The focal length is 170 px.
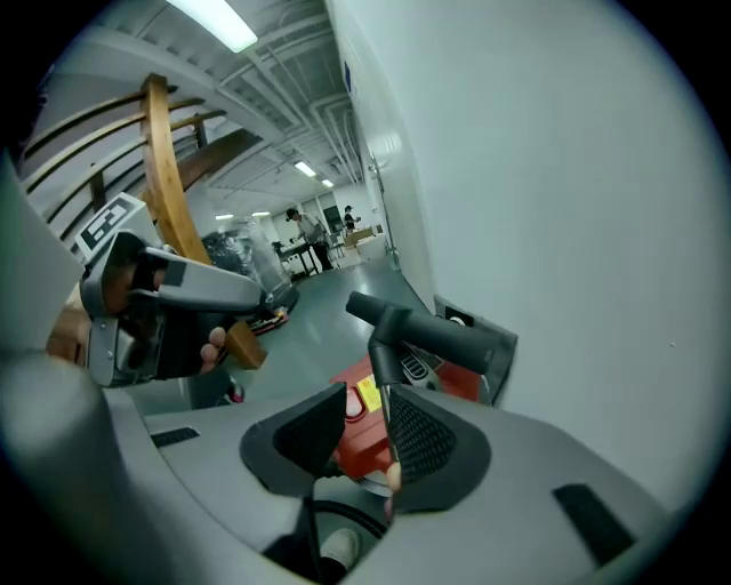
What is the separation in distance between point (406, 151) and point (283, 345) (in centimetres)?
144.0

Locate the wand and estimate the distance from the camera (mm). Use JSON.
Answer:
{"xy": [384, 355], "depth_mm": 216}

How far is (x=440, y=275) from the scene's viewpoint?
627 millimetres

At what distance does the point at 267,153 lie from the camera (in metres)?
2.350

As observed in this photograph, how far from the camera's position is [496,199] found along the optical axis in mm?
221

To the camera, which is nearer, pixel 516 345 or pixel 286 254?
pixel 516 345

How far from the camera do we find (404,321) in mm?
221

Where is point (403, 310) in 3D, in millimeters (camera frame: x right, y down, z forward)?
(51, 20, 226)

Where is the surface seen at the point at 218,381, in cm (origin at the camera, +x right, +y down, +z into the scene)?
(-80.3, 47.0, 71.9)

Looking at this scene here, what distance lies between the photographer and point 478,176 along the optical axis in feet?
0.792

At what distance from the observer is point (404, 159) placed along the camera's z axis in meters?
0.572

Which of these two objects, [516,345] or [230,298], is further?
[516,345]

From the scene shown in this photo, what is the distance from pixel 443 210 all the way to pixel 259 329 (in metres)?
1.795

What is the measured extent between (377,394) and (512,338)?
0.262m

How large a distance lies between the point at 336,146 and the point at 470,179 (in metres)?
3.966

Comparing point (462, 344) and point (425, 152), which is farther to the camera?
point (425, 152)

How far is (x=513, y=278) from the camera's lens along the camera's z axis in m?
0.237

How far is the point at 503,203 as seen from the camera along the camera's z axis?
0.688ft
